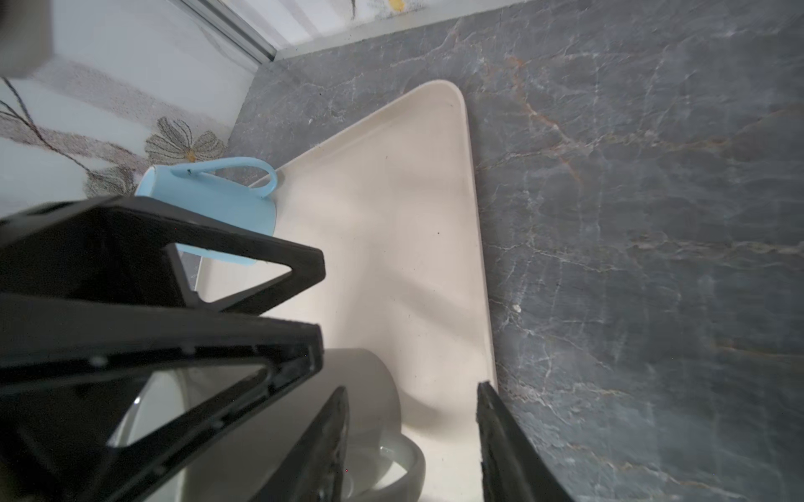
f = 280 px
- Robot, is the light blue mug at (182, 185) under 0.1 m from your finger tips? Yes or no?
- No
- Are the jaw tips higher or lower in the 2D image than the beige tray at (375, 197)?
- Lower
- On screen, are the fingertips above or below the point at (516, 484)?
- Above
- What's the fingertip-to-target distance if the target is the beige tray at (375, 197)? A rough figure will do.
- 17 cm
